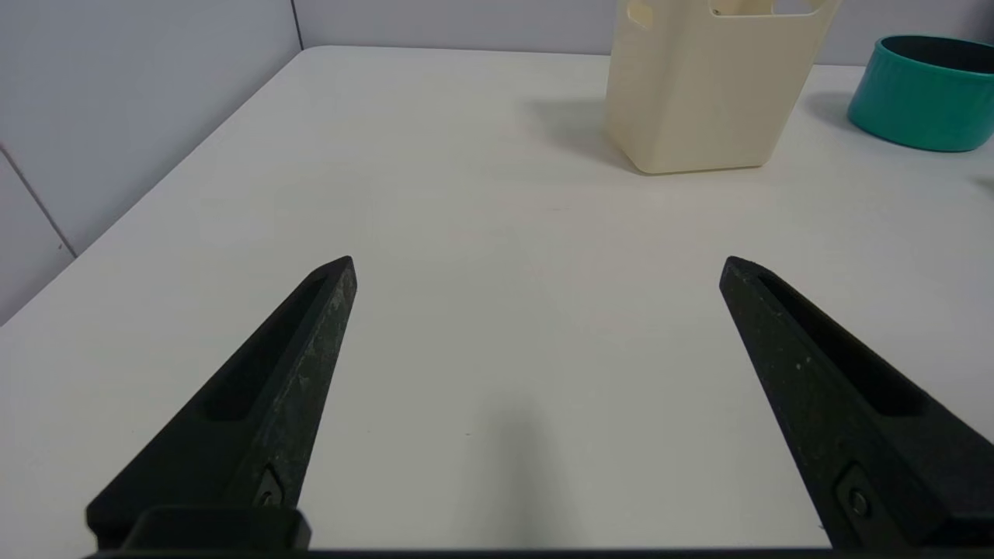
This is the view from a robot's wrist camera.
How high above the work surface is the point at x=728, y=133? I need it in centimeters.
3.0
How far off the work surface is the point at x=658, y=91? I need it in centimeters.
6.2
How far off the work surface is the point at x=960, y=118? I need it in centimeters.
2.9
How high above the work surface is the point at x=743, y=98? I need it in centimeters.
5.6
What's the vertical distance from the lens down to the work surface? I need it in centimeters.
18.2
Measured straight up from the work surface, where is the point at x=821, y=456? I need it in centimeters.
10.4
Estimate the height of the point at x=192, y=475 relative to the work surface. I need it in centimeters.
11.9
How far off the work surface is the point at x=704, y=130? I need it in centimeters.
3.4
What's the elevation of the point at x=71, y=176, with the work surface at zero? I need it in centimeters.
3.4
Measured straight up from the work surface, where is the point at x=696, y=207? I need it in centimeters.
0.0
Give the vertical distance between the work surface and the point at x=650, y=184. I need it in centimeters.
0.0
